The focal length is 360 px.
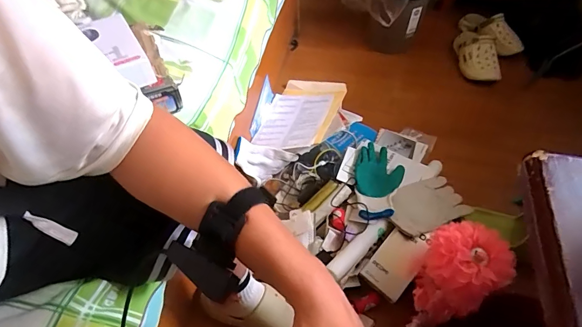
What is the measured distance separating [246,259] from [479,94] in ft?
4.054

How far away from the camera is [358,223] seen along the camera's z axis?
86.9 centimetres

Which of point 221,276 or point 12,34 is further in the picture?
point 221,276

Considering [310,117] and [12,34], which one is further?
[310,117]

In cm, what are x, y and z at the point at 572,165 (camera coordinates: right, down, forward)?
(34.8, 0.2, 44.7)

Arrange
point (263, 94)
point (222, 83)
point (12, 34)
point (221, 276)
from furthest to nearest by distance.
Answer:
point (263, 94) → point (222, 83) → point (221, 276) → point (12, 34)

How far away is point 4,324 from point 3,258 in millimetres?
118

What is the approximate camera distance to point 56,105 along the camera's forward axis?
0.268 m

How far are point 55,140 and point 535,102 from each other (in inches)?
55.95

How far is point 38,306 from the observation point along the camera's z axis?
0.425 meters

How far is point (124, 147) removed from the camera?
0.333 metres

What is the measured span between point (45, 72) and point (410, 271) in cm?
76.6

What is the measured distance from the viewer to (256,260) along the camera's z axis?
32.5cm

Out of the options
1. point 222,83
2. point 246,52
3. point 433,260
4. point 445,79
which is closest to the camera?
point 433,260

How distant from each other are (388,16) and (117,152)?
114.9 cm

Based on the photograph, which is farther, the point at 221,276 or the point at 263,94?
the point at 263,94

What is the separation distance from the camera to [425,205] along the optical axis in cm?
87.4

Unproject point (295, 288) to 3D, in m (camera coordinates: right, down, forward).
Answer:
(0.004, 0.106, 0.306)

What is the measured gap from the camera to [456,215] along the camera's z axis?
0.874 m

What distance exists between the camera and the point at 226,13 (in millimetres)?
841

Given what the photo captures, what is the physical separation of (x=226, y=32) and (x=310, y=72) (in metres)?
0.628

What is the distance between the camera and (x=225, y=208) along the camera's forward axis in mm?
320

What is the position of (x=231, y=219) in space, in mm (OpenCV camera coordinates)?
(-52, 49, 317)
